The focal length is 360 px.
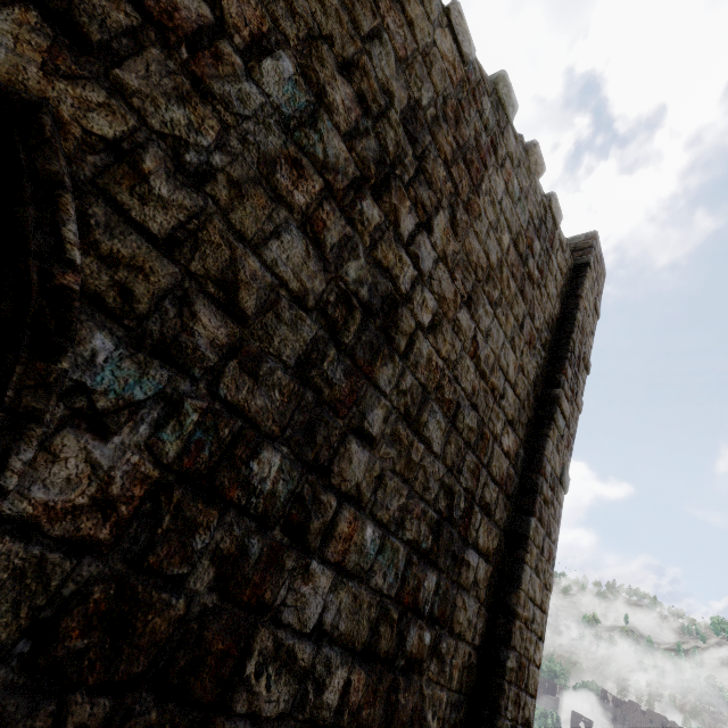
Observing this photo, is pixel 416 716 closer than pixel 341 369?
No

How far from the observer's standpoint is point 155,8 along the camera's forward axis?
2.05 meters

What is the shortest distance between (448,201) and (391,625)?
4.54m

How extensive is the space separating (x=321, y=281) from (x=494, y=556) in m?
4.34

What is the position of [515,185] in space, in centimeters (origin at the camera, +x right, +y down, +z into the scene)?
(246, -289, 591)

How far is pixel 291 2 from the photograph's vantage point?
2746 millimetres

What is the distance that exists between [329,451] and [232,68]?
2.74 metres

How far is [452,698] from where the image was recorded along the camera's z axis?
3.96 metres

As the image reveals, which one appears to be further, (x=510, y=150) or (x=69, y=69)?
(x=510, y=150)

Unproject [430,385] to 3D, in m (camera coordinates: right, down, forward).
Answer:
(0.73, 0.23, 3.98)

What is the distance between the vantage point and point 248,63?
247 centimetres

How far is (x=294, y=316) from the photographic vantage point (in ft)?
8.91

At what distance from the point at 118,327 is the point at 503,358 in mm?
4846

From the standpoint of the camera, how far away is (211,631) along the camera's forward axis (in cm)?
215

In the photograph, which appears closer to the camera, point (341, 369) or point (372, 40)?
point (341, 369)

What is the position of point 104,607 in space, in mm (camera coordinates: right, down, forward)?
(-1278, 1199, 1789)

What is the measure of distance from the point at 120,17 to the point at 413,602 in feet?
15.8

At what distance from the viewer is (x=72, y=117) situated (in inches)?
70.0

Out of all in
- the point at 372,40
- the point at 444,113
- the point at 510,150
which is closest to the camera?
the point at 372,40

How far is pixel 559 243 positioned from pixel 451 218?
13.9ft

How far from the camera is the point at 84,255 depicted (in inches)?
71.0

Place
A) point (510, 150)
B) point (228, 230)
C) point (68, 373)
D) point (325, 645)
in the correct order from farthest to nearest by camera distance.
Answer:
point (510, 150), point (325, 645), point (228, 230), point (68, 373)

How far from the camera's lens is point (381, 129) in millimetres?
3506
